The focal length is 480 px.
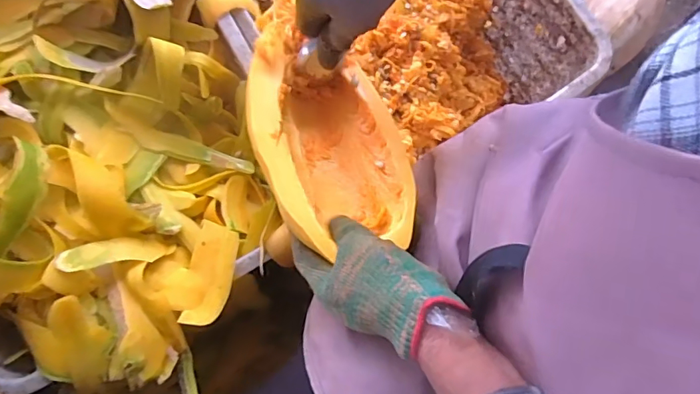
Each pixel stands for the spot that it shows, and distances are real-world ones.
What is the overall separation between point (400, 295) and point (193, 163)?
12.19 inches

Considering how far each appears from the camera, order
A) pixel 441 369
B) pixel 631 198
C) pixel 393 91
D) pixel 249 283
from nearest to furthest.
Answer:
pixel 631 198 < pixel 441 369 < pixel 249 283 < pixel 393 91

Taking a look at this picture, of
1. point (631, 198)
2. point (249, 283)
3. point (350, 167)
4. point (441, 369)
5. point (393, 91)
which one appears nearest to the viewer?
point (631, 198)

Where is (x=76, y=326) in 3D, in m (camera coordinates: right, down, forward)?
(-0.237, 0.112, 0.436)

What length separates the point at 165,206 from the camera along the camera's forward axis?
491 mm

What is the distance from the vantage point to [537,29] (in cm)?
58.7

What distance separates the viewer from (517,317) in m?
0.29

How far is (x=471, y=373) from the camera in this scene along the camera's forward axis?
29.1cm

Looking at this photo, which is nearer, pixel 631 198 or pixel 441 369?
pixel 631 198

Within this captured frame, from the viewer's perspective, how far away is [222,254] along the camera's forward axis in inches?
18.35

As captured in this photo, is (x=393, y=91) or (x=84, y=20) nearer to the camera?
(x=84, y=20)

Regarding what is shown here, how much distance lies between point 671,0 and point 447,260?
786mm

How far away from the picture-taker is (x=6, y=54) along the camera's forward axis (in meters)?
0.52

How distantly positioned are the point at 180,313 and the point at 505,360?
28.5 cm

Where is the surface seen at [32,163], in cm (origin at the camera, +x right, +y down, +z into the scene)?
(-28.9, -3.1, 45.7)

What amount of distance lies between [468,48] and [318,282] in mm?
509

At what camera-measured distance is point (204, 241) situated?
465 mm

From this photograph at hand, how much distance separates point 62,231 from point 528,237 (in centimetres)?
42.4

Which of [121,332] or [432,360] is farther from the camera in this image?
[121,332]

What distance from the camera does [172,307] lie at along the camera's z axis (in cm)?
44.3

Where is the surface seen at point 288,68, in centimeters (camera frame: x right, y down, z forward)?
(-5.4, -11.4, 42.2)

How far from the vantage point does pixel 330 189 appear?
0.42 meters

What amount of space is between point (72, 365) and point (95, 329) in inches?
1.33
